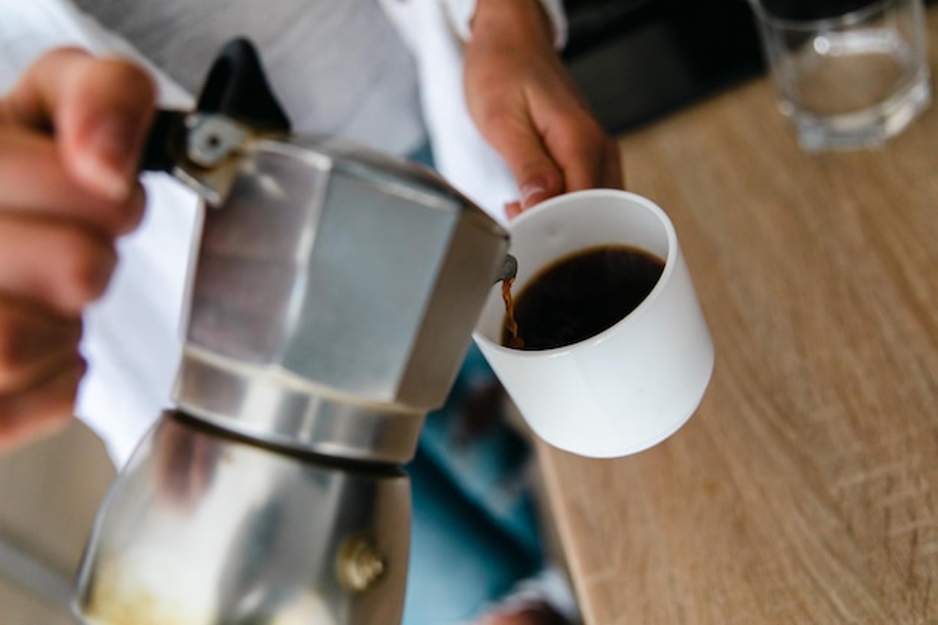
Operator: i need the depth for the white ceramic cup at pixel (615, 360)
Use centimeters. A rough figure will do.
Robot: Roughly 51 centimeters.
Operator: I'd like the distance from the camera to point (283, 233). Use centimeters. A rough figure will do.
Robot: Point (283, 233) sits about 41 centimeters away.
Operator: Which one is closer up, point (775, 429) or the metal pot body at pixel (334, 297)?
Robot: I'd say the metal pot body at pixel (334, 297).
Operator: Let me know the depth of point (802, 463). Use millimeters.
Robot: Somewhere near 608 millimeters.
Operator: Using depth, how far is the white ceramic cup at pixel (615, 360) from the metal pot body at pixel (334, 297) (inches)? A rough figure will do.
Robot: About 5 inches apart.
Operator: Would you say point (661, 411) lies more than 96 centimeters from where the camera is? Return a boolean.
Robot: False
